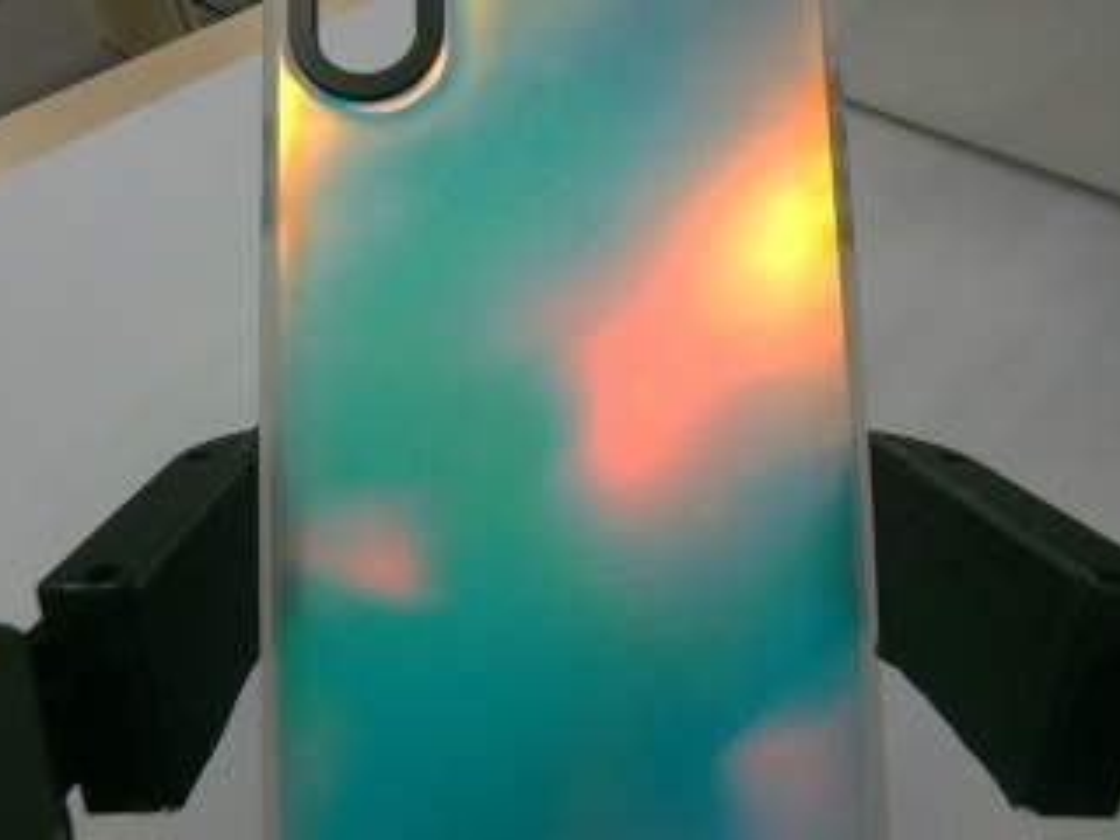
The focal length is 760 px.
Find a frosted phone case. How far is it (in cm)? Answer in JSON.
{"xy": [565, 663], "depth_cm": 8.0}
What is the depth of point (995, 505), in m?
0.074
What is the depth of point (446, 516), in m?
0.080
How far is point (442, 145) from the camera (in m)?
0.083
